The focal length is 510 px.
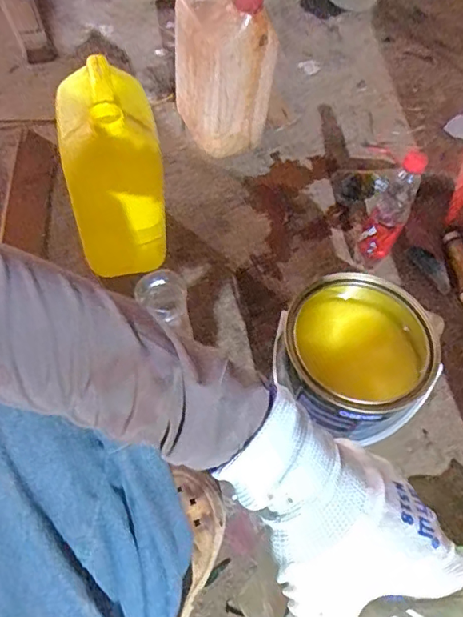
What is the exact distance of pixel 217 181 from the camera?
95.8 cm

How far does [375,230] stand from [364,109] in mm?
409

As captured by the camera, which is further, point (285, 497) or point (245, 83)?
point (245, 83)

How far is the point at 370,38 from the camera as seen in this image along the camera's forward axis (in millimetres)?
1225

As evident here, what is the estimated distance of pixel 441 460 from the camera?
0.714 m

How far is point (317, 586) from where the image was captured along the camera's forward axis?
0.238 m

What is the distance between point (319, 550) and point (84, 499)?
12.6cm

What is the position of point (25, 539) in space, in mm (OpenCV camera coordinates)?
(-102, 115, 256)

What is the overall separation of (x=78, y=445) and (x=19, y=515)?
0.139 feet

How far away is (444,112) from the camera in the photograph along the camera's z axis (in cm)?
109.2

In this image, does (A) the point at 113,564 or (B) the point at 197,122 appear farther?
(B) the point at 197,122

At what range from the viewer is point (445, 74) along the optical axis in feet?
3.790

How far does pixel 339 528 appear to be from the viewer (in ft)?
0.780

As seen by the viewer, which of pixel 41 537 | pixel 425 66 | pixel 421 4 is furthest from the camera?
pixel 421 4

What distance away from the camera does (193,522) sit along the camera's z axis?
59.2 cm

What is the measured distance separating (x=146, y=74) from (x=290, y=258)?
0.528m

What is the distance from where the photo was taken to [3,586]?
0.250 m

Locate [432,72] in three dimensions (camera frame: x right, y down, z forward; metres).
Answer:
(0.457, -0.537, 1.160)

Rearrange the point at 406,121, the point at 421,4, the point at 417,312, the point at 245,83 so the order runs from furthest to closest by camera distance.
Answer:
the point at 421,4
the point at 406,121
the point at 245,83
the point at 417,312

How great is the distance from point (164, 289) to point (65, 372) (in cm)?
43.8

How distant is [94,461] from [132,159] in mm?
436

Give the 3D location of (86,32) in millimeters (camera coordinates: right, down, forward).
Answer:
(-315, -602, 1135)

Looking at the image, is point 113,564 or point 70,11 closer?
point 113,564
